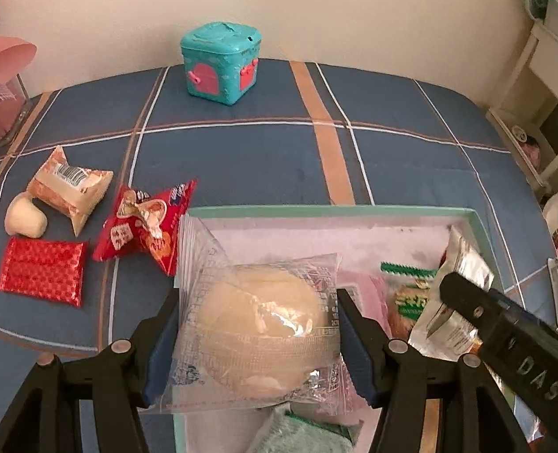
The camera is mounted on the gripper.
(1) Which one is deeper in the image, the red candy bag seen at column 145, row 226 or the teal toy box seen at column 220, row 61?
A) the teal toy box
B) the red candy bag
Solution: A)
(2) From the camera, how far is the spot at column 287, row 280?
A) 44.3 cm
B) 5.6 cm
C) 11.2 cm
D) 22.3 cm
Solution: C)
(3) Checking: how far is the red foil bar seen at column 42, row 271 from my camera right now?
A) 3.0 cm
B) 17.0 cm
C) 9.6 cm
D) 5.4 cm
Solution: B)
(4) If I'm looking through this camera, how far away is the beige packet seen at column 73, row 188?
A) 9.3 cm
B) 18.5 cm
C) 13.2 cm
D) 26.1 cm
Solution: B)
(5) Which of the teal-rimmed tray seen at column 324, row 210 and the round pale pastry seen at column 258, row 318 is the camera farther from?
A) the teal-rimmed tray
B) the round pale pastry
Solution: A)
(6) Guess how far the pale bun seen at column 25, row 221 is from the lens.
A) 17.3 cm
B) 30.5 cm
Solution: A)
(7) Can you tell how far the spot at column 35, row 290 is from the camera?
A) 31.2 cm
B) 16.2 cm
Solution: B)
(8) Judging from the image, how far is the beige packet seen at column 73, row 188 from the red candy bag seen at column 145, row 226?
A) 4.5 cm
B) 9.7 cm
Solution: B)
